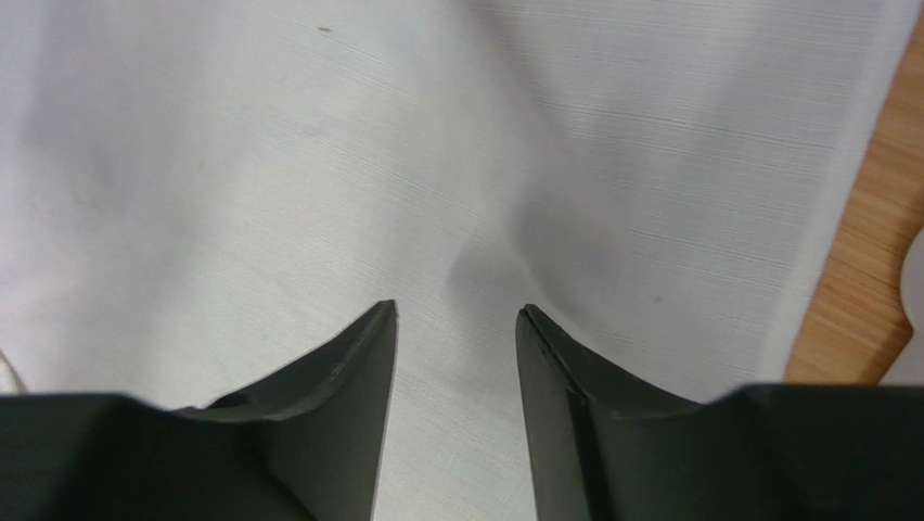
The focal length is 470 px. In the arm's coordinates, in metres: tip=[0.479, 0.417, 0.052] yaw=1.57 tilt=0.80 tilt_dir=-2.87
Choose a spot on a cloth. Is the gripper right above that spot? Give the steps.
Cloth: pixel (286, 160)
Going straight down, the gripper lands at: (476, 294)
Gap right in the image ≈ -0.080 m
Gap up in the image ≈ 0.053 m
Image right, in the arm's axes = (cos(yaw), sin(yaw)) = (cos(1.57), sin(1.57)) = (0.001, 1.000)
Image up, in the arm's axes = (-sin(yaw), cos(yaw)) = (-1.000, 0.001)
Move = gap right · image right + gap up · image up = -0.080 · (0.001, 1.000) + 0.053 · (-1.000, 0.001) = (-0.053, -0.080) m
Goal = tip + move = (0.479, 0.417) + (-0.053, -0.080) = (0.426, 0.337) m
Length of the move = √((-0.053)² + (-0.080)²) = 0.096 m
Lined up (within 0.02 m)? 0.096 ≥ 0.02, so no
